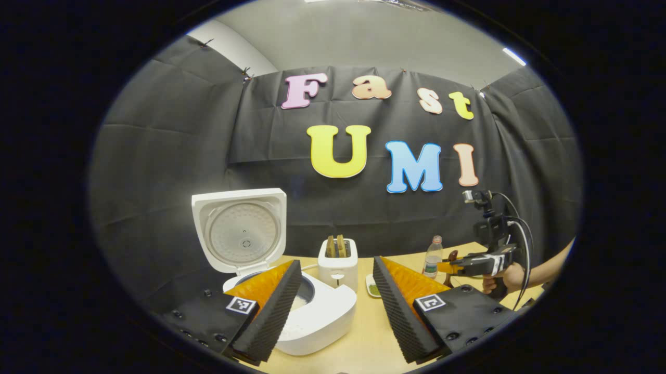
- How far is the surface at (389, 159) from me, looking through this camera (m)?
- 0.863 metres
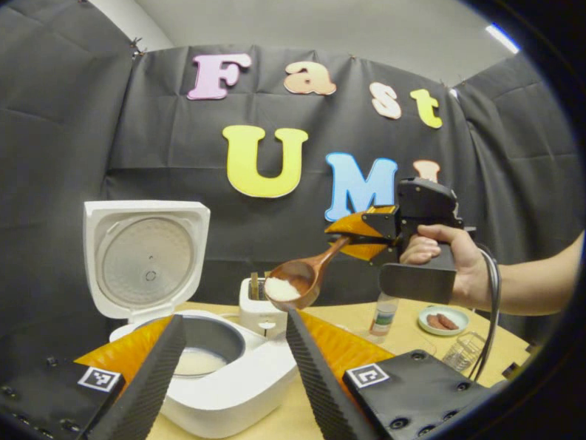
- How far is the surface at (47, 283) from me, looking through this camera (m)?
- 0.423 metres
